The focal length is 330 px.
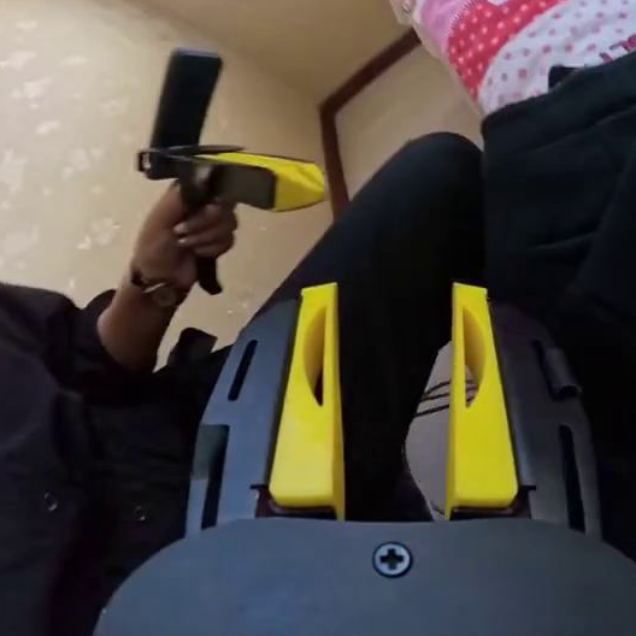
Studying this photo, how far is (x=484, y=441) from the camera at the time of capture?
0.212 feet

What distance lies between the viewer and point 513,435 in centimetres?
6.4

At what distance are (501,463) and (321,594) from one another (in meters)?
0.044

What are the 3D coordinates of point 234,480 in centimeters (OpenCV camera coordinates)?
(-1.9, 3.5, 6.9)

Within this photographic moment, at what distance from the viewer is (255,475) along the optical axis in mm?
69

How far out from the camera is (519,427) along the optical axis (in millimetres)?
65

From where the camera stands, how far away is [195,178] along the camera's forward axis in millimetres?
225

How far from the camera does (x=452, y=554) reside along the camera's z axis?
0.144ft

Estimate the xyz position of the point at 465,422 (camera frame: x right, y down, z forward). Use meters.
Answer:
(0.033, 0.024, 0.069)

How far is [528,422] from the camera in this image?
6.5 centimetres

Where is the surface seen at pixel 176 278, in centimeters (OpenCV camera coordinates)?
(-12.5, -3.2, 28.5)

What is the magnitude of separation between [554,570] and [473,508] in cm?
2.1

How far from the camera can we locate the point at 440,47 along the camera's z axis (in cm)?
33.7

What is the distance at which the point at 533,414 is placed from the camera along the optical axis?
0.215ft
